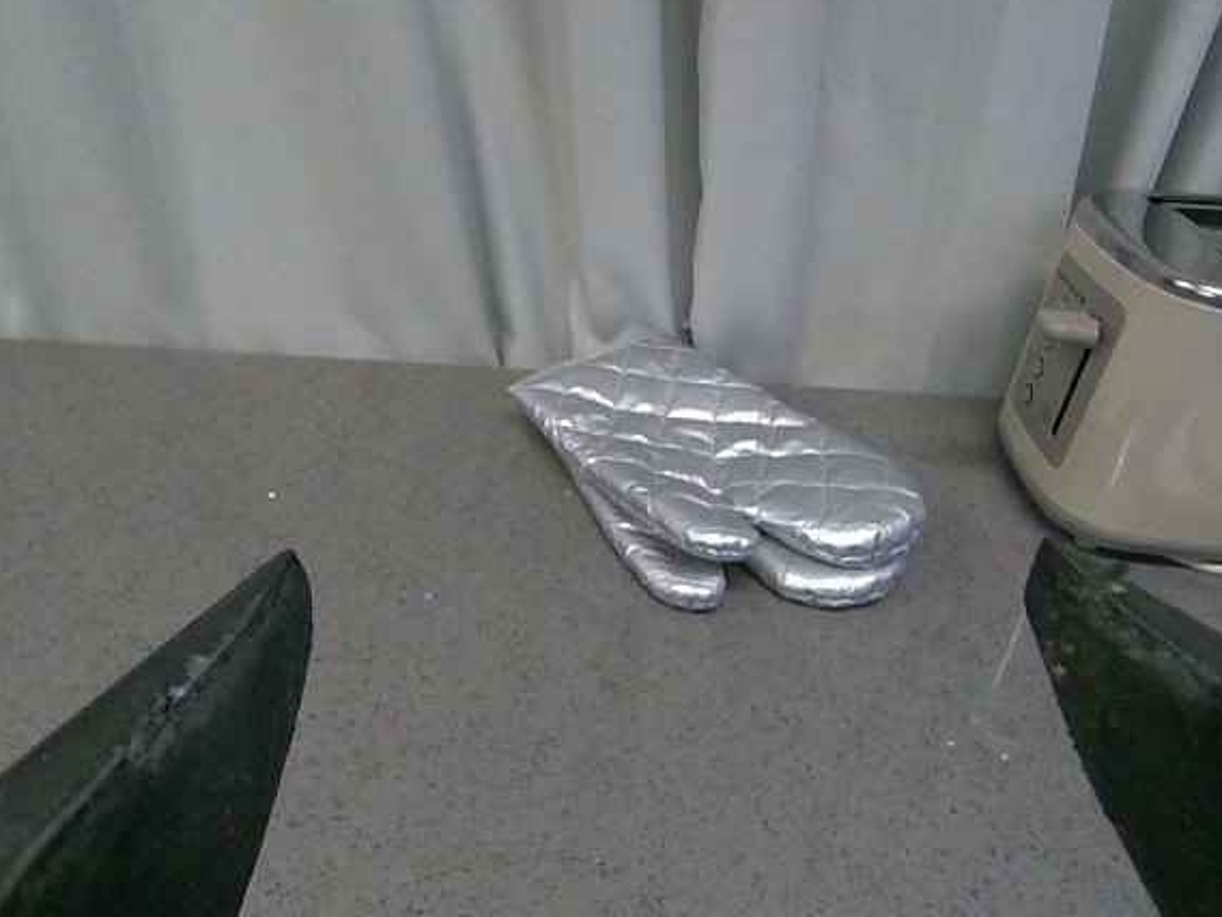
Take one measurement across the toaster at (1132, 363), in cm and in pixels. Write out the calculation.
Real span ≈ 22.5 cm
Edges: (1132, 192), (1132, 549)
Span in the image = 549 - 192 = 357 px
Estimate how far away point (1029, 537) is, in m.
0.552
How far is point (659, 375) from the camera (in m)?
0.628
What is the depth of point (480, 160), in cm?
62.5
